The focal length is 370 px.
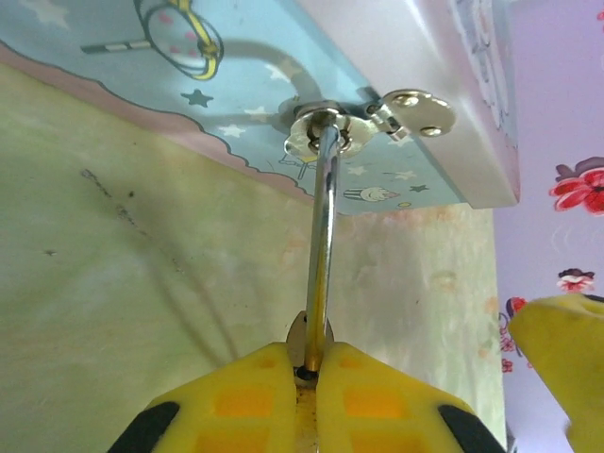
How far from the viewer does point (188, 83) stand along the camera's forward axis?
0.238ft

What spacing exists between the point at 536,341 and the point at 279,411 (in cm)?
11.9

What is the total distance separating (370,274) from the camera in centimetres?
19.8

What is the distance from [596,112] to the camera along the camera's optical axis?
0.548 metres

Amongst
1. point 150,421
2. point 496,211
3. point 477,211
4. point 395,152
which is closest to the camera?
point 150,421

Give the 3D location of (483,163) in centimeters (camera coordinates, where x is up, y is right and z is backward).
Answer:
(1.7, 4.9, -9.9)

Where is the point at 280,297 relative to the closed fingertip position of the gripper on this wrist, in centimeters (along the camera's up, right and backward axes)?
(0.4, -0.9, -4.1)

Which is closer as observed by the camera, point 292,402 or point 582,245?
point 292,402

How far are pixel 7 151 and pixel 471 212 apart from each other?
433 mm

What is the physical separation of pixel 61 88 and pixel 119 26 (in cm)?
2.7

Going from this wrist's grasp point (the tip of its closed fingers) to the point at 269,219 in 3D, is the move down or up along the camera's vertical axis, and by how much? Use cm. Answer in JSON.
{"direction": "up", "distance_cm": 3.2}

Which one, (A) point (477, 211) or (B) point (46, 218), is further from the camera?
(A) point (477, 211)

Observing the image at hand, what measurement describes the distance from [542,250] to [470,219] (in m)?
0.235

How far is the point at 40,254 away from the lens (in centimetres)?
7.5

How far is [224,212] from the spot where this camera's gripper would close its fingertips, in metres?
0.048

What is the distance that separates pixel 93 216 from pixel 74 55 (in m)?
0.034

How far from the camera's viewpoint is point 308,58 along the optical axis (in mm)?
64

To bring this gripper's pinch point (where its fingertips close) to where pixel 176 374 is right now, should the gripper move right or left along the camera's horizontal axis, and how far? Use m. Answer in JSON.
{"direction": "left", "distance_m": 0.035}

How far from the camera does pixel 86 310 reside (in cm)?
8.1

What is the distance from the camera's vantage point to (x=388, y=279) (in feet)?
0.713

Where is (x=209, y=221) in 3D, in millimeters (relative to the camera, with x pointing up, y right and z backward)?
(1, -28, -112)

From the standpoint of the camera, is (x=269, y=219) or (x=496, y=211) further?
(x=496, y=211)

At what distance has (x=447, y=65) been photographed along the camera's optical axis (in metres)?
0.062

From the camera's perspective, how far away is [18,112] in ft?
0.242

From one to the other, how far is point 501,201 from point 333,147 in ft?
0.263

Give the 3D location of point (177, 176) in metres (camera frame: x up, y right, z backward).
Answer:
(0.014, -0.035, -0.104)

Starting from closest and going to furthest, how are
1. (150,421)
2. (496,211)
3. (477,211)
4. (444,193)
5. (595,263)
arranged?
1. (150,421)
2. (444,193)
3. (477,211)
4. (595,263)
5. (496,211)
